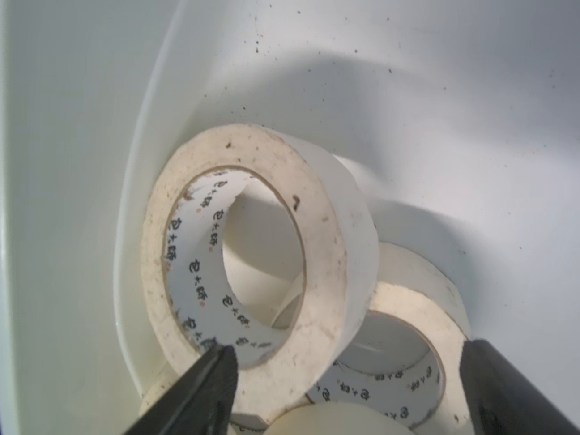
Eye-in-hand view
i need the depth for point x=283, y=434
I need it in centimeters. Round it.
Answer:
16 centimeters
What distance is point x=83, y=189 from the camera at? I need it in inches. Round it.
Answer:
5 inches
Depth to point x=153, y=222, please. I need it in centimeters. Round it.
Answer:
16 centimeters
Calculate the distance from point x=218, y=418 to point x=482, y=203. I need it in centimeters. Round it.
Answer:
14 centimeters
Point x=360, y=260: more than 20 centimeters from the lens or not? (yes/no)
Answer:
No
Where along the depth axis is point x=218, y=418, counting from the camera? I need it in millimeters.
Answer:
95 millimeters
